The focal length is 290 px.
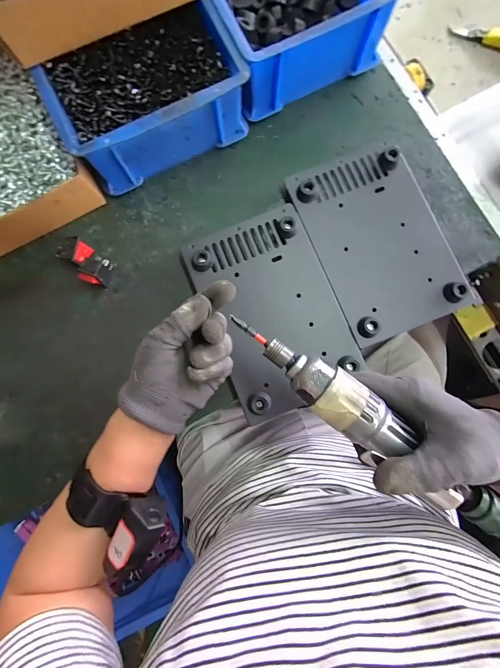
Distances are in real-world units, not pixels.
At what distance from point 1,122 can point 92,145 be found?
16.3 cm

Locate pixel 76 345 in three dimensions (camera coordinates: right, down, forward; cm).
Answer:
(-20.9, 1.4, 34.6)

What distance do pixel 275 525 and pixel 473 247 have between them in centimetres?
39.3

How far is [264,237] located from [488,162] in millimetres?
321

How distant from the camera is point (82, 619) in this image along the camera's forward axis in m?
0.218

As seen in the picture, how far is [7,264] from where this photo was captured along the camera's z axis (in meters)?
0.372

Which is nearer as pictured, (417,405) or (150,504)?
(417,405)

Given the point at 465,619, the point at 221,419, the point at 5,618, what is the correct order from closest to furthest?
1. the point at 465,619
2. the point at 5,618
3. the point at 221,419

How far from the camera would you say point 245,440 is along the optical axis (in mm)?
439

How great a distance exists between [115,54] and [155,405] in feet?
1.314

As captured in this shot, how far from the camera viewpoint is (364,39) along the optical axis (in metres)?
0.345

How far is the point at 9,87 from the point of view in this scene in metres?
0.350

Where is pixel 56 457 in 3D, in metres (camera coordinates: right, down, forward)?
(-0.226, 0.145, 0.335)

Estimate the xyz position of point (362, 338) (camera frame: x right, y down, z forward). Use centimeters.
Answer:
(13.0, 0.5, 33.2)

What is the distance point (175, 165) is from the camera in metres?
0.374

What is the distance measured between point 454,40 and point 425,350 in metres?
0.541

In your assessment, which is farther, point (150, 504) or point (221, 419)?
point (221, 419)

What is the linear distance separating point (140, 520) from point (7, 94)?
500 mm

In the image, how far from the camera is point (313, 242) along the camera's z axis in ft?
1.143

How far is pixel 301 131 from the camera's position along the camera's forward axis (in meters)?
0.376

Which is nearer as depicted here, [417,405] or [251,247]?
[417,405]

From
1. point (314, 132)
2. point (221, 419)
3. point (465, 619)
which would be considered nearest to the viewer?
point (465, 619)

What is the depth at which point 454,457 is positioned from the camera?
18.7cm
